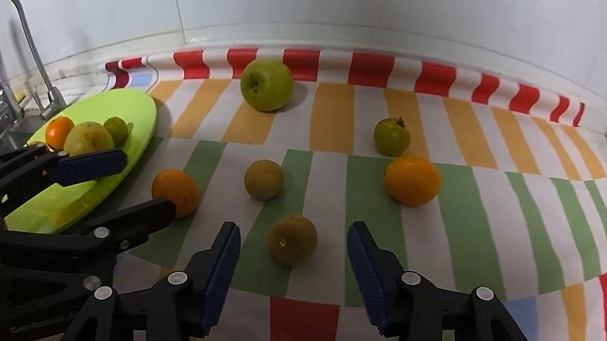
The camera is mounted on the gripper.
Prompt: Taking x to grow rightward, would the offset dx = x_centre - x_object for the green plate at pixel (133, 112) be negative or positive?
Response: positive

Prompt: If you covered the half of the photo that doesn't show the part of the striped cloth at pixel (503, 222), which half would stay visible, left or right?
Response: right

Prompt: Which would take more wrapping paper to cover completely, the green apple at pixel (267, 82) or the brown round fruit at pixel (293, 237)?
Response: the green apple

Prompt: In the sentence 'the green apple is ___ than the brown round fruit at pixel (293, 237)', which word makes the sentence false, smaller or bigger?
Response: smaller

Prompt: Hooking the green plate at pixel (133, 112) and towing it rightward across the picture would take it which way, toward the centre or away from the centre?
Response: toward the centre

